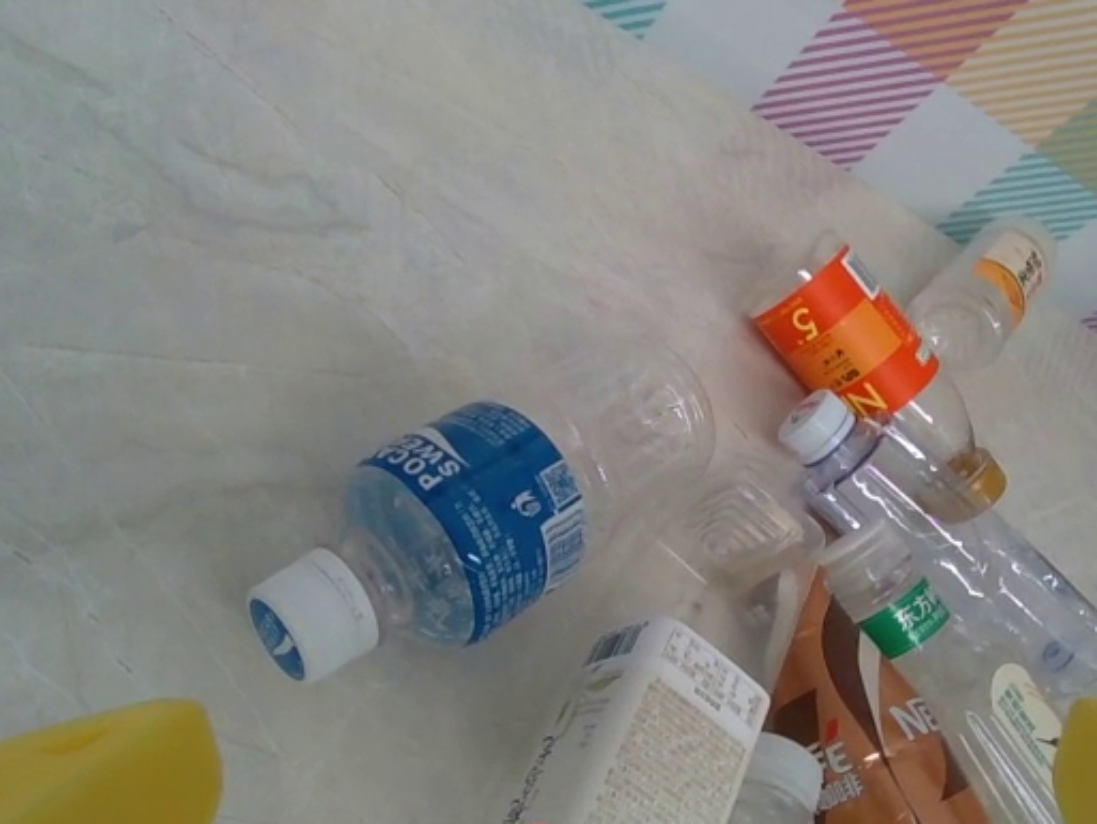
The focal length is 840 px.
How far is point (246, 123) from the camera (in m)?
0.323
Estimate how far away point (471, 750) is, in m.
0.261
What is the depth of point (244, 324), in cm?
28.5
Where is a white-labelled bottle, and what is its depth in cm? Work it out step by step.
Pixel: (967, 311)
Edges: (958, 260), (1018, 320)
Span in the image = √((1018 - 958)² + (320 - 260)²) = 85 px
Real span ≈ 5.1 cm
Depth = focal length × real span / span in the image = 840 × 5.1 / 85 = 50.4 cm
